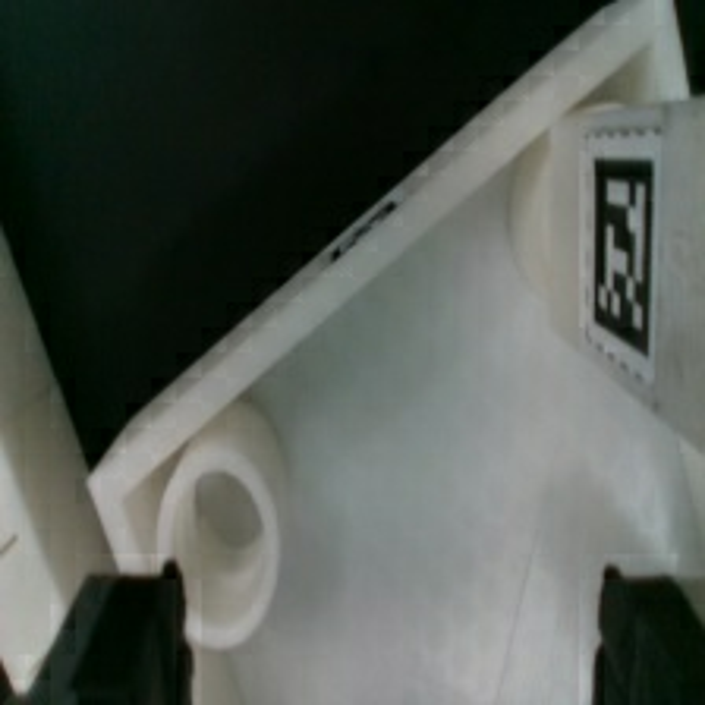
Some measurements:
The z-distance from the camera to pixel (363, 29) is 15 cm.
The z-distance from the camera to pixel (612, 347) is 10 cm.
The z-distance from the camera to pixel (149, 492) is 14 cm.
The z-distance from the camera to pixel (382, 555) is 17 cm.
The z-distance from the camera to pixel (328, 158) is 15 cm.
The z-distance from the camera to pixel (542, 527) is 17 cm.
